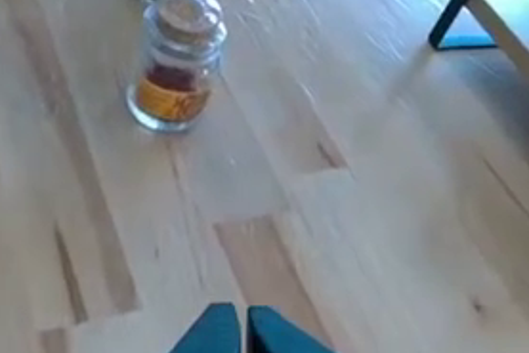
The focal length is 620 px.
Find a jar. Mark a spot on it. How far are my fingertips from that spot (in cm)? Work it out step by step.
Where the fingertips would meet: at (245, 331), depth ~ 10.9 cm
Jar: at (184, 18), depth ~ 27.6 cm
Forward = object depth - fingertip depth = 27.6 - 10.9 = 16.7 cm
Right of the fingertips ~ -1.1 cm
Down from the fingertips ~ -11.1 cm
Straight-line distance = sqrt(forward**2 + right**2 + down**2) = sqrt(16.7**2 + (-1.1)**2 + (-11.1)**2) = 20.1 cm
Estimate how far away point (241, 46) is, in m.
0.368
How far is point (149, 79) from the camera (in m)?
0.294
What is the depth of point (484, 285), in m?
0.298
